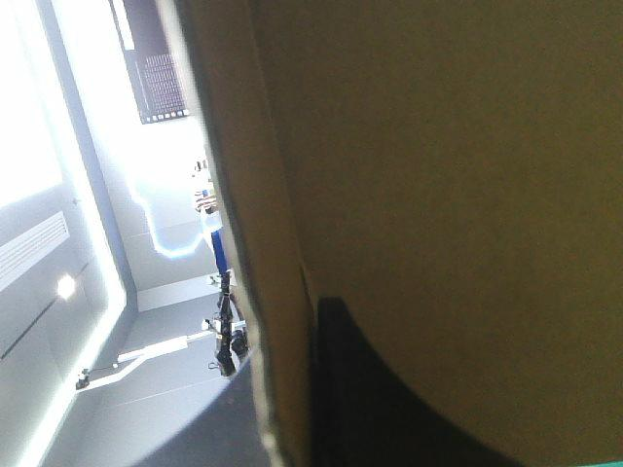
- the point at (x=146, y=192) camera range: 3.37 m
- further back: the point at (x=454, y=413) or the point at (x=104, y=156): The point at (x=104, y=156)
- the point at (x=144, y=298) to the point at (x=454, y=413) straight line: 3.68 m
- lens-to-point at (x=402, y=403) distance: 0.07 m
